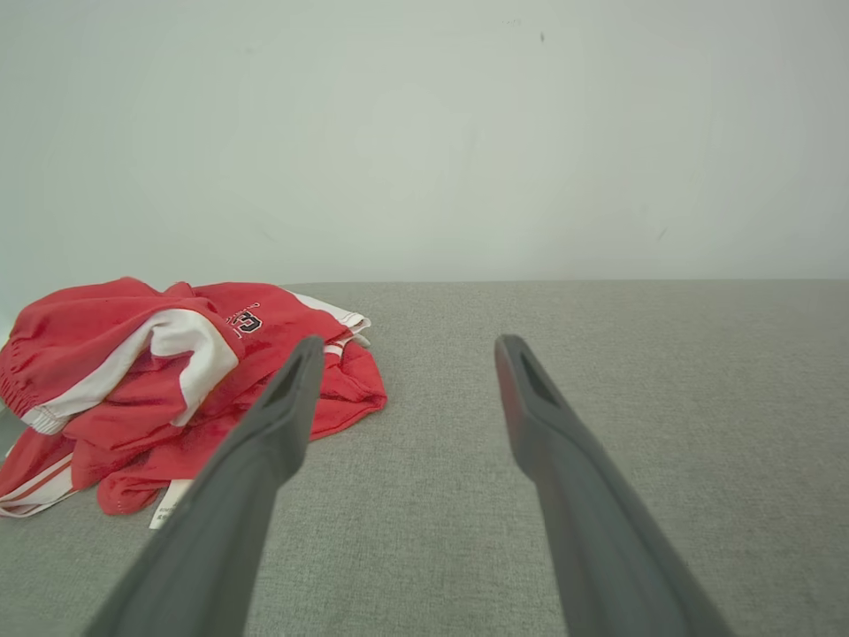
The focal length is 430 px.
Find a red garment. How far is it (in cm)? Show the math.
Pixel: (146, 390)
Endpoints: (3, 399), (383, 387)
Size in the image = sqrt((383 - 3)^2 + (399 - 387)^2) = 380 px
Real size: about 24.8 cm
Distance = focal length * real size / size in the image = 430 * 24.8 / 380 = 28.1 cm
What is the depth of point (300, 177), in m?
0.602
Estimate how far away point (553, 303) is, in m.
0.428
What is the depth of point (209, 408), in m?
0.307
